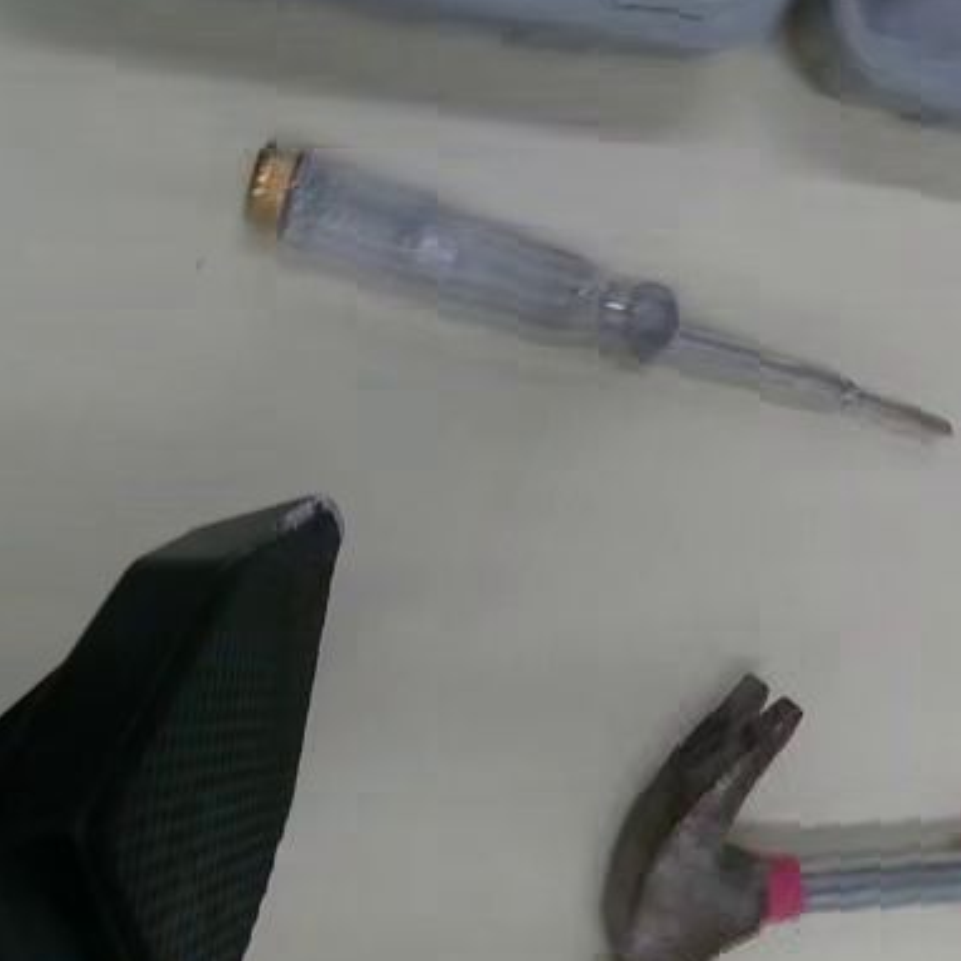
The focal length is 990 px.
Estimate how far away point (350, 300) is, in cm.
15.0
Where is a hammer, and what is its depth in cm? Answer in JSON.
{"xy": [685, 894], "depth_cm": 16.5}
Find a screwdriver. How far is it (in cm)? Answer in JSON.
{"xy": [383, 230], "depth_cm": 15.0}
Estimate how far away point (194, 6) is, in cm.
13.7
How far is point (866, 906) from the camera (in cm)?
18.5
